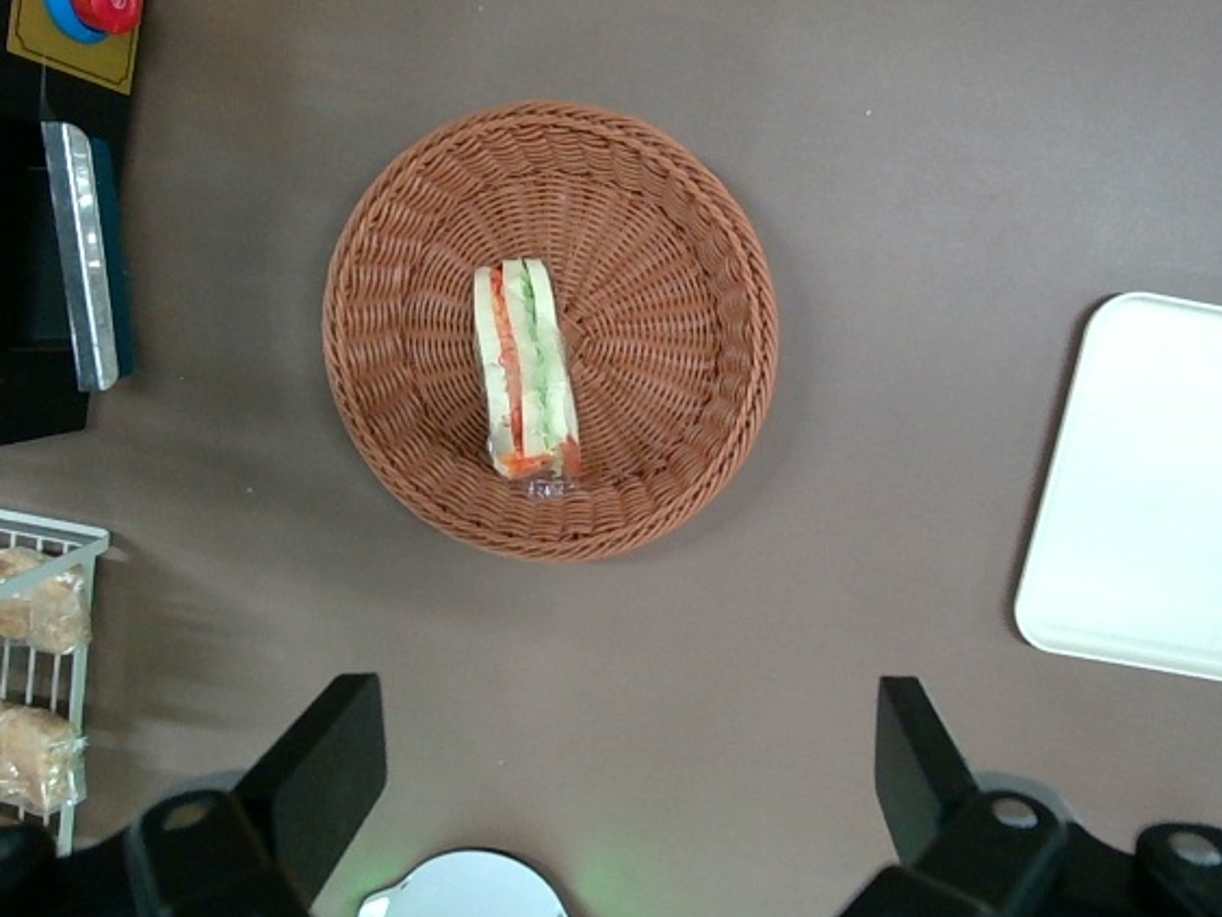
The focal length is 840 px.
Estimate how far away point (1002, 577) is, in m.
0.616
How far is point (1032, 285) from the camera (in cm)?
57.8
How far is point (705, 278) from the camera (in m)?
0.568
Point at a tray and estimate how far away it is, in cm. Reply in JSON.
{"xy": [1212, 499], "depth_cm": 59.9}
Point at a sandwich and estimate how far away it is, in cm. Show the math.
Pixel: (527, 369)
Edges: (484, 383), (568, 372)
Size in pixels = √((568 - 484)² + (383 - 372)²) = 85 px
Real size ≈ 5.0 cm
Depth = focal length · real size / size in pixels = 840 · 5.0 / 85 = 49.4 cm
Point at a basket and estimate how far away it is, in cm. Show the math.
Pixel: (661, 332)
Edges: (551, 102), (551, 558)
Size in pixels = 558 - 102 = 456 px
Real size ≈ 29.3 cm
Depth = focal length · real size / size in pixels = 840 · 29.3 / 456 = 54.0 cm
